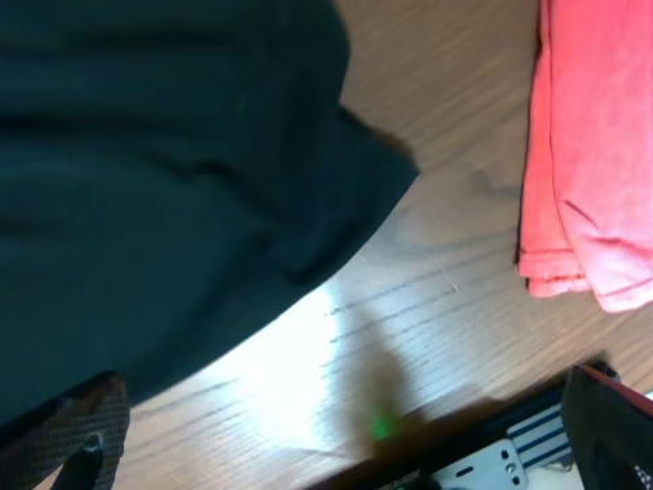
In camera coordinates, pixel (563, 342) has a depth of 35 cm.
In this image, the depth of pixel (15, 154) is roughly 25 cm.
The distance from the camera to pixel (283, 208) is 28 cm.
Pixel (502, 242) appears at a camera distance of 31 cm.
The estimated depth of pixel (495, 321) from the camera is 34 cm.
Pixel (362, 409) has a depth from the camera of 35 cm.
From the viewpoint of this photo, pixel (535, 311) is 34 cm away.
Pixel (15, 154) and pixel (535, 311) are 36 cm apart.
